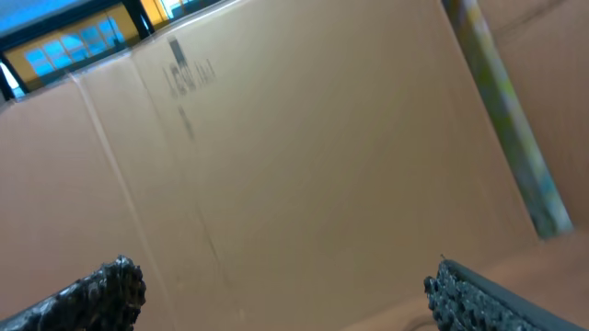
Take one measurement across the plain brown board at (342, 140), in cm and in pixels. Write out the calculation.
Actual size ≈ 66.9 cm
Edges: (197, 202), (474, 85)
Size in pixels = √((474 − 197)² + (202 − 85)²) = 301 px
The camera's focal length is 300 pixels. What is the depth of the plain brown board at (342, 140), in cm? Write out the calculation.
Depth = focal length × actual size / size in pixels = 300 × 66.9 / 301 = 66.7 cm
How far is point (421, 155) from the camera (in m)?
0.656
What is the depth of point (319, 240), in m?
0.658
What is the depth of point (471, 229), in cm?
64.9
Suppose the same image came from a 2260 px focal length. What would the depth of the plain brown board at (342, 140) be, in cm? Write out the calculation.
Depth = focal length × actual size / size in pixels = 2260 × 66.9 / 301 = 502.3 cm
